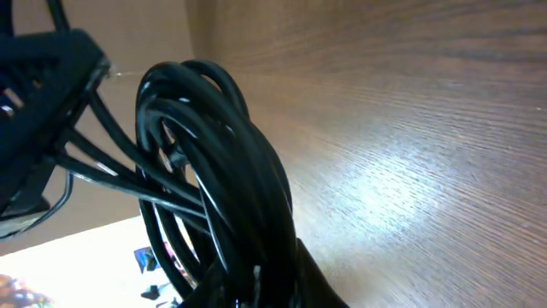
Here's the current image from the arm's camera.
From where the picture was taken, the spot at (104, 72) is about 124 millimeters away.
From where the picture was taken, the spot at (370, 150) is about 209 millimeters away.
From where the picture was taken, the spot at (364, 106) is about 204 millimeters away.
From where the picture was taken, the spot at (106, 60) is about 122 millimeters away.
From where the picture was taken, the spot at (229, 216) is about 81 millimeters away.
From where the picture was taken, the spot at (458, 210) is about 153 millimeters away.
